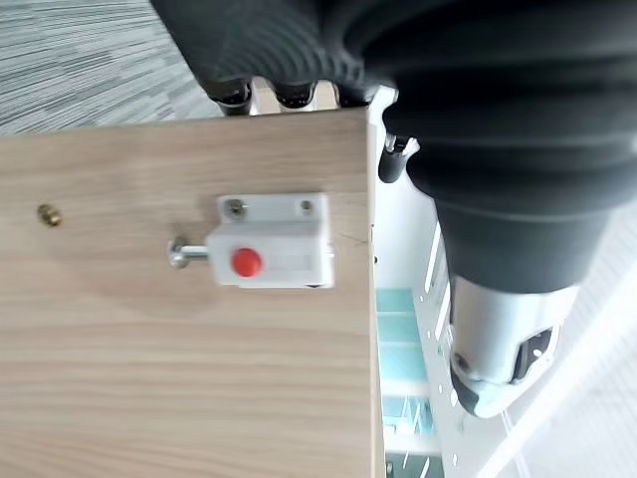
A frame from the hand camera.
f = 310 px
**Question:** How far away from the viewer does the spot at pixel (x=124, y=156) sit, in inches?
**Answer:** That's 4.0 inches.

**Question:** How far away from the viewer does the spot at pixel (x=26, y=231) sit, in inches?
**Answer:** That's 4.4 inches.

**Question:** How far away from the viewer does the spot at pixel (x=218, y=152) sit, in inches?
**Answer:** That's 3.8 inches.

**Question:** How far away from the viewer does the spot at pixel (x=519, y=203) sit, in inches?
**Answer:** That's 2.1 inches.

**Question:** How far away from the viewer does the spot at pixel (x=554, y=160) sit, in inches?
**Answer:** That's 2.0 inches.

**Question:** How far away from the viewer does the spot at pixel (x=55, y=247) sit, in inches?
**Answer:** That's 4.5 inches.

